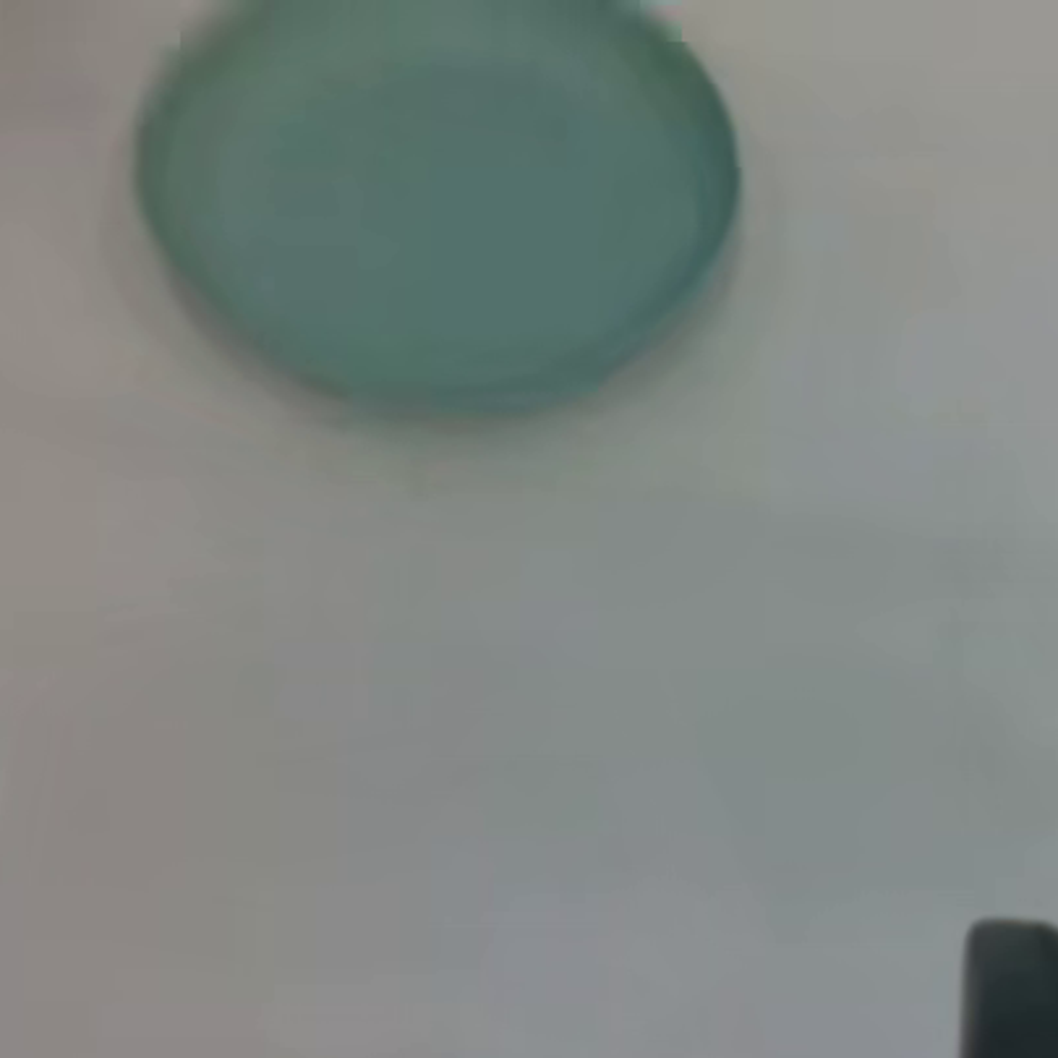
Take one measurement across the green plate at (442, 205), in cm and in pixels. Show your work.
Physical size ≈ 19.9 cm
Opposite edges: (142, 207), (735, 207)
Apparent size = 735 - 142 = 593 px
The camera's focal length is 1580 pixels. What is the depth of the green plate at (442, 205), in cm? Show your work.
Distance = focal length · physical size / apparent size = 1580 · 19.9 / 593 = 53.0 cm
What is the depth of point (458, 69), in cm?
58.8
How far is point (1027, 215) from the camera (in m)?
0.588
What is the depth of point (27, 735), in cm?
45.8
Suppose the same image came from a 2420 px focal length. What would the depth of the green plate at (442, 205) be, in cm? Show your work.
Distance = focal length · physical size / apparent size = 2420 · 19.9 / 593 = 81.2 cm
